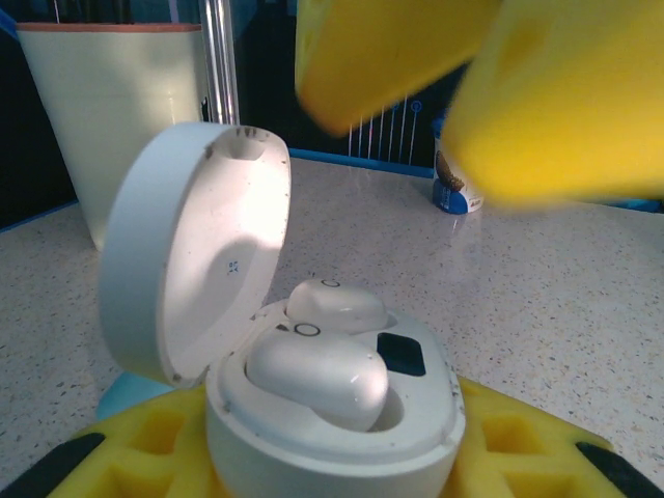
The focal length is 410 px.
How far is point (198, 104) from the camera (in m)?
0.37
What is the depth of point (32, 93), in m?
0.47
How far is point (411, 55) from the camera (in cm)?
9.5
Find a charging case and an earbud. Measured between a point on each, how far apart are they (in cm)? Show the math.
Charging case: pixel (199, 220), depth: about 6.8 cm
Earbud: pixel (328, 372), depth: about 5.3 cm
Gap across the image: about 3.0 cm
Depth gap = 6.8 - 5.3 = 1.5 cm
Straight-line distance = sqrt(gap across the image^2 + depth gap^2) = sqrt(3.0^2 + 1.5^2) = 3.4 cm
